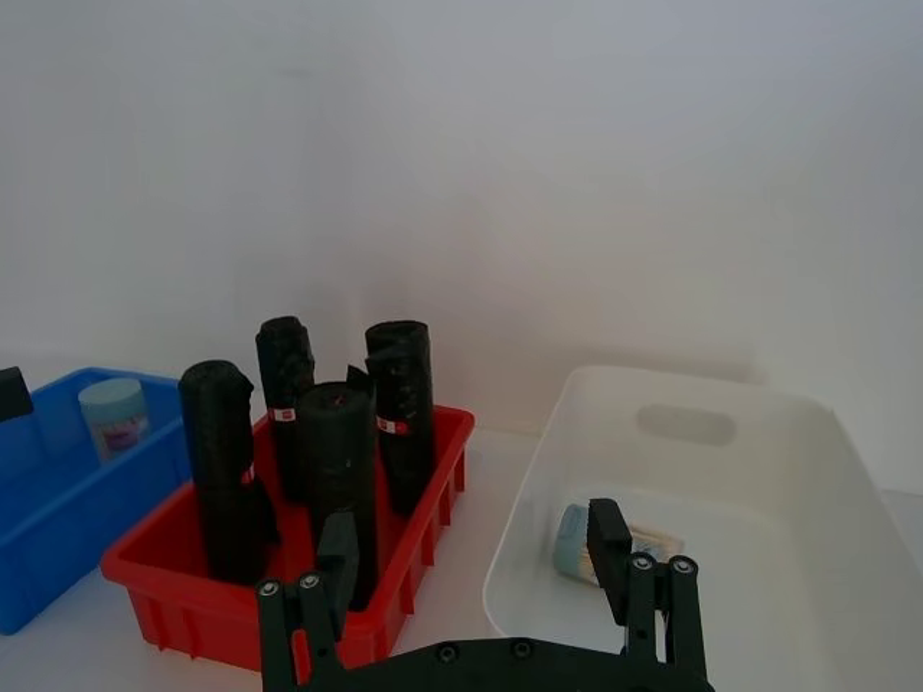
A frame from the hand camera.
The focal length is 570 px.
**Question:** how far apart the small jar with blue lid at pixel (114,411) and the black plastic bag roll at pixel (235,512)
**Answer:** 0.198 meters

